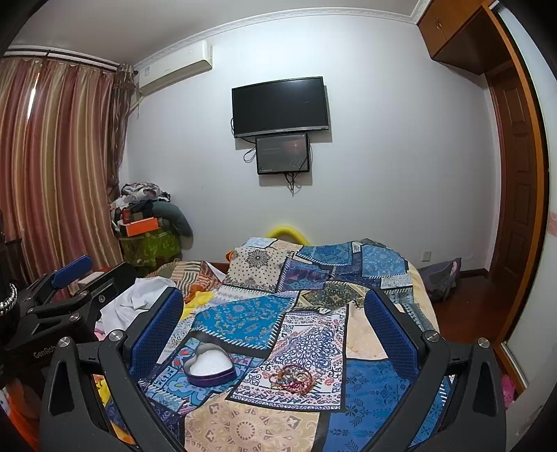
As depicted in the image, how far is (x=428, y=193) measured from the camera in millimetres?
1392

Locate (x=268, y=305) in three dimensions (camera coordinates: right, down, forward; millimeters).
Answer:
(-8, 227, 619)

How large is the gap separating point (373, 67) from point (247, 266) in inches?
70.04

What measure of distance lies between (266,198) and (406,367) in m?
1.701

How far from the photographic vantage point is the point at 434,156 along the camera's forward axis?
1300 mm

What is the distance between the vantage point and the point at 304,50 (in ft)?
4.312

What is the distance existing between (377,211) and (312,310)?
129.2 cm

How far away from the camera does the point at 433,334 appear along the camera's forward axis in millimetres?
62

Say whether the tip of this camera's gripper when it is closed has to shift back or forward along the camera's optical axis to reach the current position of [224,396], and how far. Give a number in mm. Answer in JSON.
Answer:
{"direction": "forward", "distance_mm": 133}

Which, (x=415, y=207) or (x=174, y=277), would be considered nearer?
(x=174, y=277)

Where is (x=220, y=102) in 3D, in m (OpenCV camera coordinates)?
(-0.445, -1.109, 1.598)

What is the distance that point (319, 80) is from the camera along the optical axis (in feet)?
4.308

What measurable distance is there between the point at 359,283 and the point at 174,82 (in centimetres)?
232.8

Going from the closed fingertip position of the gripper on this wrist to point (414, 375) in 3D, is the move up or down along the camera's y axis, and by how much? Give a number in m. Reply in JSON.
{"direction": "down", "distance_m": 0.019}

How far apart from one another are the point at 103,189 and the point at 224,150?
1.236m

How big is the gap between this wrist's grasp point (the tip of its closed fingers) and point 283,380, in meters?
0.277

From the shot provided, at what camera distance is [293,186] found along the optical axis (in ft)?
5.426

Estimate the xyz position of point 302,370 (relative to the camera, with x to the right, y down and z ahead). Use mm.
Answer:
(55, 247, 319)

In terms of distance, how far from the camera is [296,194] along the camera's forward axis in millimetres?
1664

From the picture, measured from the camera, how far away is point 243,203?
1.784m

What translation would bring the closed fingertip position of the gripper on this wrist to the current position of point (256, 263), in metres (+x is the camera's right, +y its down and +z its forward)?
(-0.062, 0.101, 0.746)

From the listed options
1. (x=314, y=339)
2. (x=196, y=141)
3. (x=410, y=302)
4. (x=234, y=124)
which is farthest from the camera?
(x=196, y=141)

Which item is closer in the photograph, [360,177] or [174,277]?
[174,277]

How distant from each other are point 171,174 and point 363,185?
5.650 ft

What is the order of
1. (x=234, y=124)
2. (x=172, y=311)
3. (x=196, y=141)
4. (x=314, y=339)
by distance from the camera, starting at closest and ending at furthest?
(x=172, y=311) < (x=314, y=339) < (x=234, y=124) < (x=196, y=141)

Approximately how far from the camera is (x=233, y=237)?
1887 mm

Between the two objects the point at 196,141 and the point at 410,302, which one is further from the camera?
the point at 196,141
